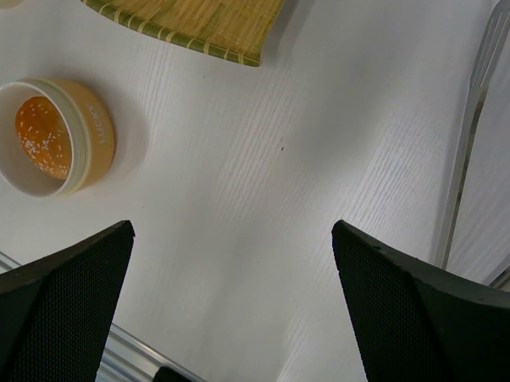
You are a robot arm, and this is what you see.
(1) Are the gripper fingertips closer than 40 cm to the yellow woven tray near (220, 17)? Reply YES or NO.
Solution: YES
